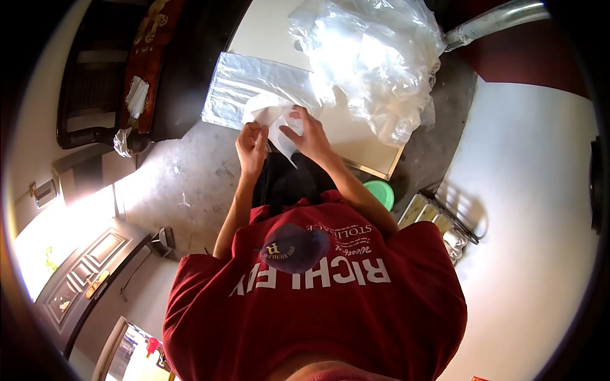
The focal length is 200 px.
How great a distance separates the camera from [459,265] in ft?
2.838

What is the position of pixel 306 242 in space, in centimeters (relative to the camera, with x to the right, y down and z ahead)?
(0.2, 8.7, 29.4)

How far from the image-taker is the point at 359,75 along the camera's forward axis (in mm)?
537

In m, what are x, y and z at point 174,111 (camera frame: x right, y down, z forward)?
(-0.874, -0.503, 1.005)

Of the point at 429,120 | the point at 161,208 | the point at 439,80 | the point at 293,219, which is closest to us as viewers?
the point at 293,219

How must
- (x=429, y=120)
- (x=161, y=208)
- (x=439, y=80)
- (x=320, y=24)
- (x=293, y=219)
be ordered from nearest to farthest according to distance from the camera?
(x=293, y=219) → (x=320, y=24) → (x=429, y=120) → (x=439, y=80) → (x=161, y=208)

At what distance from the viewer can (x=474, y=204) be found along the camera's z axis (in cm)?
95.2

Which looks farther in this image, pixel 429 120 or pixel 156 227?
pixel 156 227

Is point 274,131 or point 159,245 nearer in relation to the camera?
point 274,131

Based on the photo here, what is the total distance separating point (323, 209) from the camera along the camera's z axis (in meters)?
0.382

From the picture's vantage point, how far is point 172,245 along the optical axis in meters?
1.493

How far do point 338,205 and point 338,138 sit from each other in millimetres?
394

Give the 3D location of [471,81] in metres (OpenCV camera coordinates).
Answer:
(1.313, -0.836, 0.931)

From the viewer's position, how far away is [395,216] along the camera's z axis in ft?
4.826

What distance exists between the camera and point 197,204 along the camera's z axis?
4.600 feet

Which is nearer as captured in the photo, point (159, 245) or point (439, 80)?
point (439, 80)

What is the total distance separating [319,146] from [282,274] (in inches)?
10.91

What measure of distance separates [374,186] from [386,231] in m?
1.085

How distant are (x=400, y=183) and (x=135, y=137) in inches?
73.76

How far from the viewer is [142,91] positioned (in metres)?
0.690

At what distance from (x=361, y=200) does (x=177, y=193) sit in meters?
1.524

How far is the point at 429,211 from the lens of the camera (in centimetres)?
125.0

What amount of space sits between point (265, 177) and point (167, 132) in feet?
3.263
